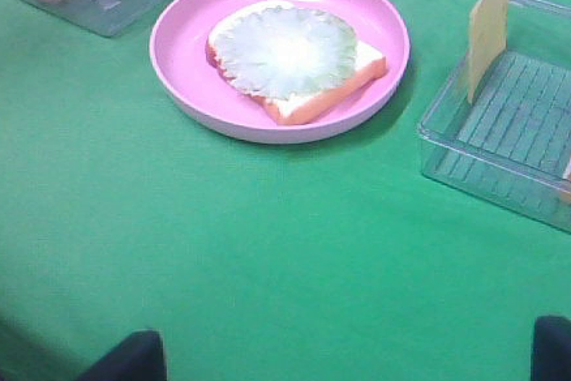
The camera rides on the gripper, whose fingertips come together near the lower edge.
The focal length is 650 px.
How much further along its pointing direction must the tool tip go to reach the level of the plate at 190,80, in centimetres? -> 41.8 centimeters
In the left-right direction, how far is the plate at 190,80 from the fingers, in centimetres? -> Left by 11.0 centimeters
